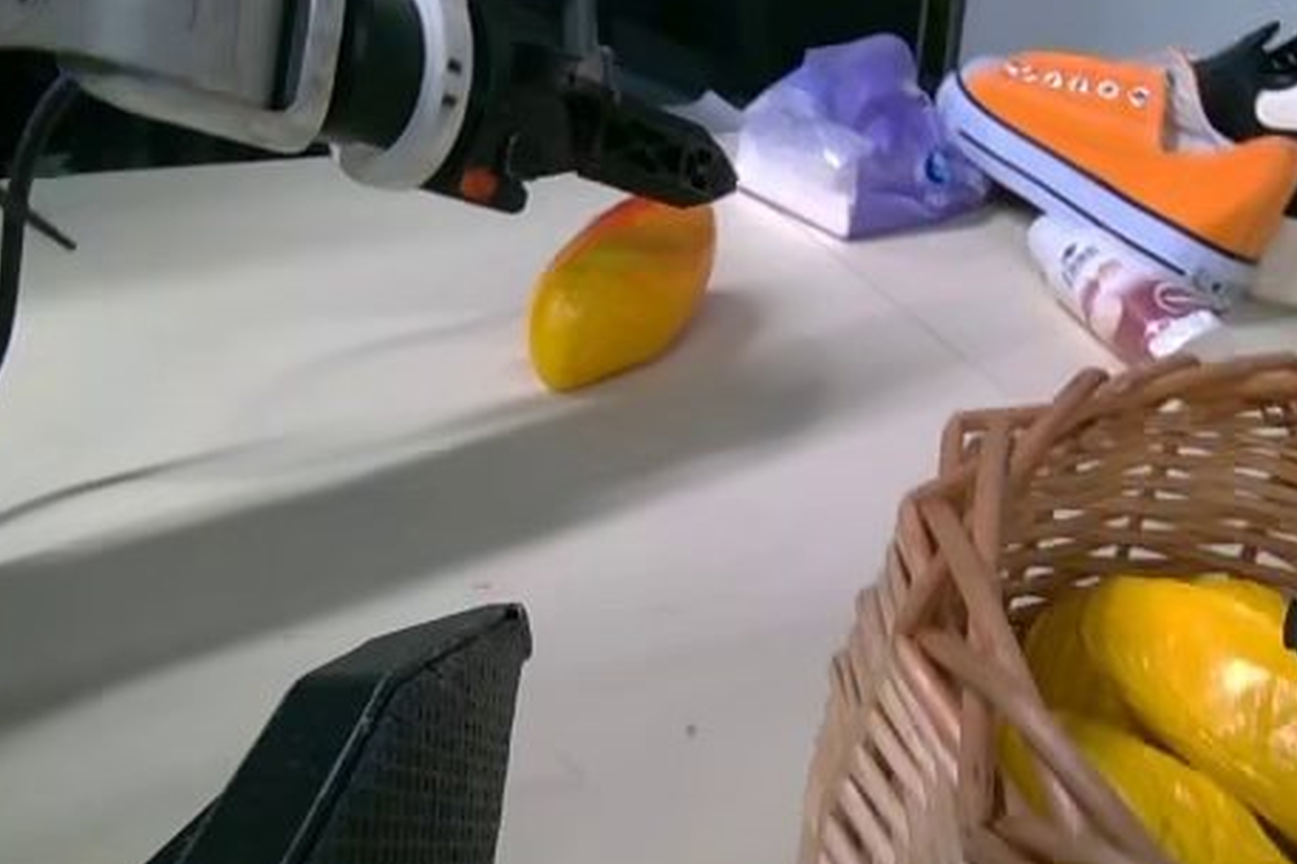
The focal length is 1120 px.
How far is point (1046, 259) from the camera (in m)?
0.542
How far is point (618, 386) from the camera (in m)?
0.433
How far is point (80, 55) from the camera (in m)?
0.249
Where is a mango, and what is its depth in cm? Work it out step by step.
Location: (615, 293)
Endpoints: (574, 235), (670, 343)
Size in the image = √((670 − 574)² + (343 − 235)²) = 144 px
True size ≈ 5.6 cm
Depth = focal length × true size ÷ size in the image = 1120 × 5.6 ÷ 144 = 43.6 cm
